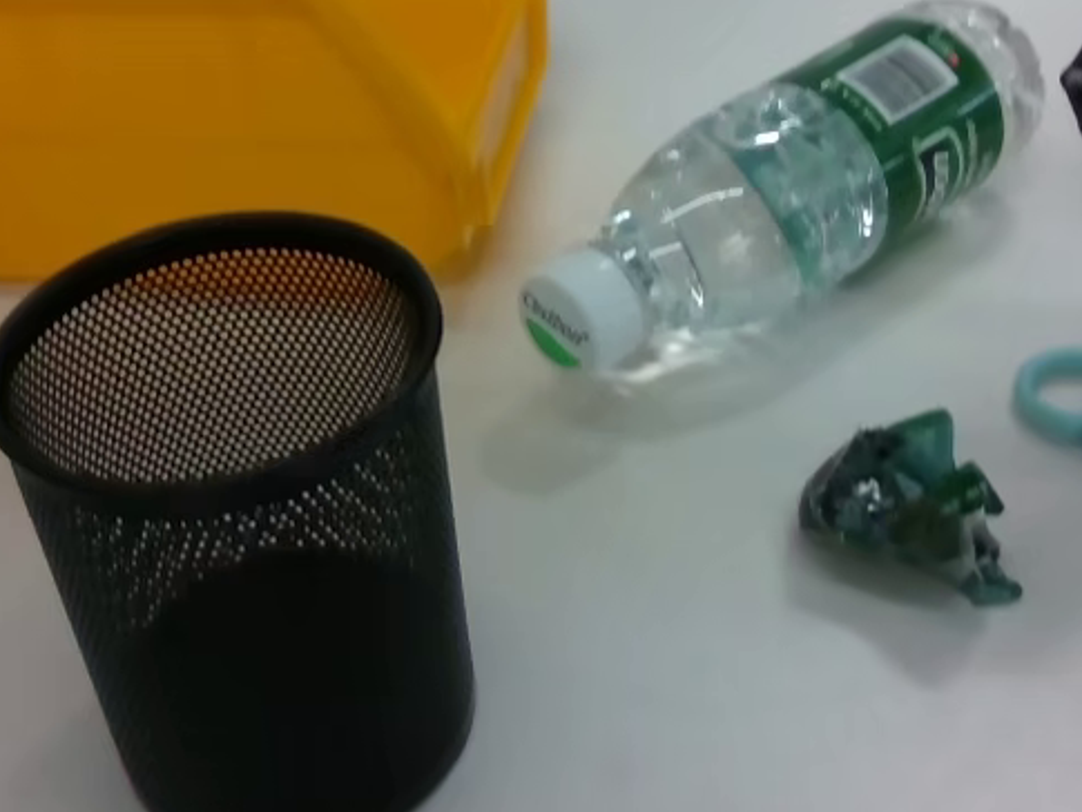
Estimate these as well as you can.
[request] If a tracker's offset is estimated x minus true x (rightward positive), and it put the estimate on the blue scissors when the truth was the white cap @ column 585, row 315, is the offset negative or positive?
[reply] Positive
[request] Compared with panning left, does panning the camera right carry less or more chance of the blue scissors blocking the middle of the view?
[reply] More
